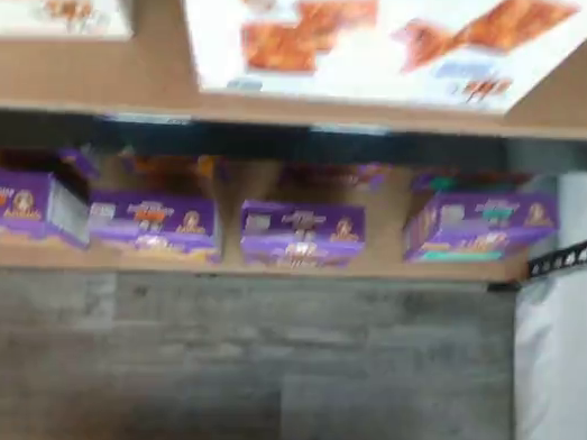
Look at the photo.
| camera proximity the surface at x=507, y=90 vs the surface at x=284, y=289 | the surface at x=507, y=90 |
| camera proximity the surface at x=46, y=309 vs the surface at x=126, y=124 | the surface at x=126, y=124 |
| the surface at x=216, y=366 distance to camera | 101 cm |
